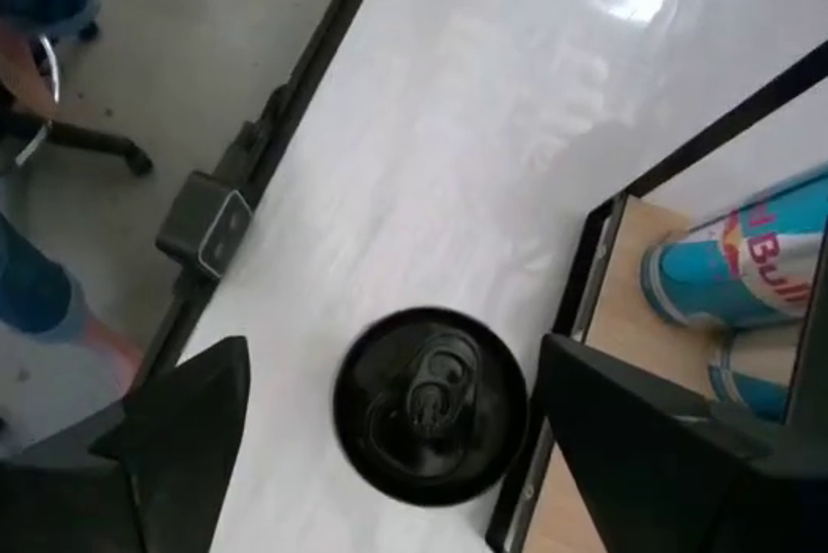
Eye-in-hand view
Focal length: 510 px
gripper advance to level with the slim blue-and-silver Red Bull can near (724, 276): 9 cm.
the slim blue-and-silver Red Bull can near (724, 276) lateral side: Right.
